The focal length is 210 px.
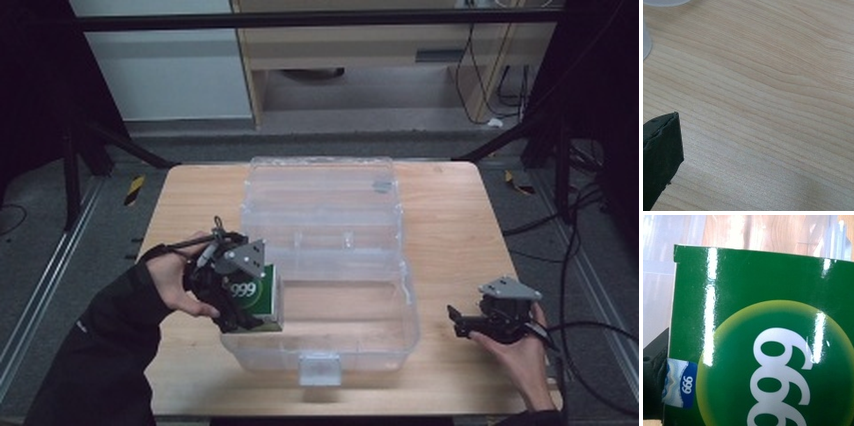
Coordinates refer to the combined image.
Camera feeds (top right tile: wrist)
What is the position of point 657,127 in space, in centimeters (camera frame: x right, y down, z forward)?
(-3.3, 0.8, 7.7)

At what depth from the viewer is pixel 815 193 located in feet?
0.398

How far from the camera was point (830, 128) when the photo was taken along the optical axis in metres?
0.147

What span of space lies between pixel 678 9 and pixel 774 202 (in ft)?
0.640

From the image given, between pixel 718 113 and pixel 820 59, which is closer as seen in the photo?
pixel 718 113

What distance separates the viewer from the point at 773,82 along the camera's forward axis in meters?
0.166

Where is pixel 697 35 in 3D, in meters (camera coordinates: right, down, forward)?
(-0.046, -0.064, 0.190)

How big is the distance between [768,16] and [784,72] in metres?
0.077

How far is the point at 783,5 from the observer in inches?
8.91

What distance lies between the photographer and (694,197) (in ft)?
0.382

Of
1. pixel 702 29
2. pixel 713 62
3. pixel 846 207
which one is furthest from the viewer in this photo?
pixel 702 29

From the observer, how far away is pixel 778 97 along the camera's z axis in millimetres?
158

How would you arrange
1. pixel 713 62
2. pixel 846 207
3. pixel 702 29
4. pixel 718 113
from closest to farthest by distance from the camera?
pixel 846 207 < pixel 718 113 < pixel 713 62 < pixel 702 29

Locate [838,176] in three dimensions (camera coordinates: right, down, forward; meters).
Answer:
(0.057, 0.045, 0.128)

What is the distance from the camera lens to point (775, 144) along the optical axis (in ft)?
0.450

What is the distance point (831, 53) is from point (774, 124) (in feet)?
0.319

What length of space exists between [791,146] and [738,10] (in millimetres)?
153

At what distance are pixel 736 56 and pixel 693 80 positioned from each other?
4.3 cm

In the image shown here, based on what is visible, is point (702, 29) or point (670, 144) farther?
point (702, 29)

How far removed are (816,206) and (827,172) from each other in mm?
22

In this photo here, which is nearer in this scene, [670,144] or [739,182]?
[670,144]

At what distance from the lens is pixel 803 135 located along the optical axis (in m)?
0.142

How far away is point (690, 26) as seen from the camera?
195 mm
